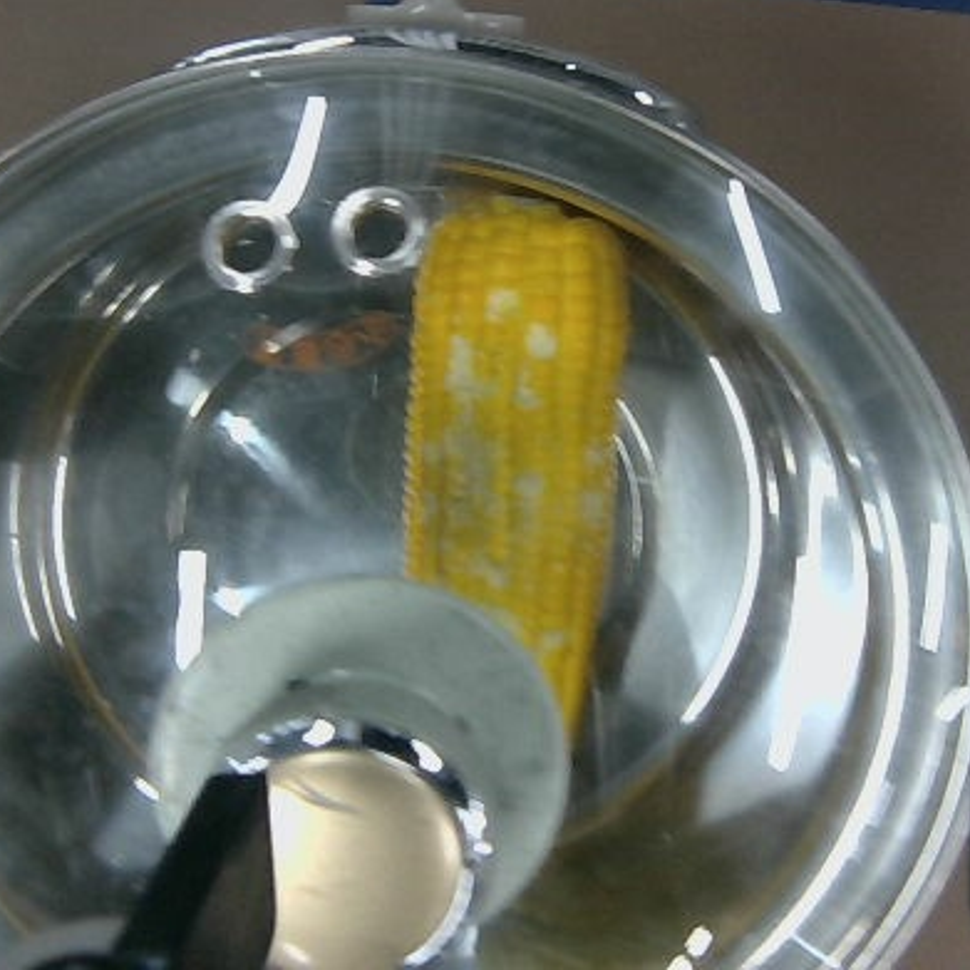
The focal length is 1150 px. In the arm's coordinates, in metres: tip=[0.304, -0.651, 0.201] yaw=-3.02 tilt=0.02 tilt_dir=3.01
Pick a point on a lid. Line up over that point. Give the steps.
Lid: pixel (795, 524)
Spot straight below the gripper: (572, 570)
Offset right in the image ~ 0.056 m
Offset up in the image ~ 0.005 m
Image right, in the arm's axes = (cos(yaw), sin(yaw)) = (cos(-3.02), sin(-3.02)) = (-0.993, -0.121)
Image up, in the arm's axes = (-sin(yaw), cos(yaw)) = (0.121, -0.993)
Move = offset right * image right + offset up * image up = 0.056 * (-0.993, -0.121) + 0.005 * (0.121, -0.993) = (-0.055, -0.012) m
Target = tip + move = (0.304, -0.651) + (-0.055, -0.012) = (0.249, -0.663) m
Length of the move = sqrt((-0.055)**2 + (-0.012)**2) = 0.056 m
Lined up before moving (within 0.02 m)? 0.056 >= 0.02, so no
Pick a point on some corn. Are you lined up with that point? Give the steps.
Corn: pixel (509, 437)
Spot straight below the gripper: (572, 570)
Offset right in the image ~ -0.014 m
Offset up in the image ~ 0.032 m
Image right, in the arm's axes = (cos(yaw), sin(yaw)) = (cos(-3.02), sin(-3.02)) = (-0.993, -0.121)
Image up, in the arm's axes = (-sin(yaw), cos(yaw)) = (0.121, -0.993)
Move = offset right * image right + offset up * image up = -0.014 * (-0.993, -0.121) + 0.032 * (0.121, -0.993) = (0.018, -0.030) m
Target = tip + move = (0.304, -0.651) + (0.018, -0.030) = (0.322, -0.681) m
Length of the move = sqrt(0.018**2 + (-0.030)**2) = 0.035 m
Lined up (within 0.02 m)? 0.035 >= 0.02, so no
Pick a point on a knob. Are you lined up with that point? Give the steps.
Knob: pixel (373, 839)
Spot straight below the gripper: (572, 570)
Offset right in the image ~ -0.034 m
Offset up in the image ~ -0.010 m
Image right, in the arm's axes = (cos(yaw), sin(yaw)) = (cos(-3.02), sin(-3.02)) = (-0.993, -0.121)
Image up, in the arm's axes = (-sin(yaw), cos(yaw)) = (0.121, -0.993)
Move = offset right * image right + offset up * image up = -0.034 * (-0.993, -0.121) + (-0.010) * (0.121, -0.993) = (0.033, 0.014) m
Target = tip + move = (0.304, -0.651) + (0.033, 0.014) = (0.337, -0.637) m
Length of the move = sqrt(0.033**2 + 0.014**2) = 0.036 m
Lined up (within 0.02 m)? 0.036 >= 0.02, so no
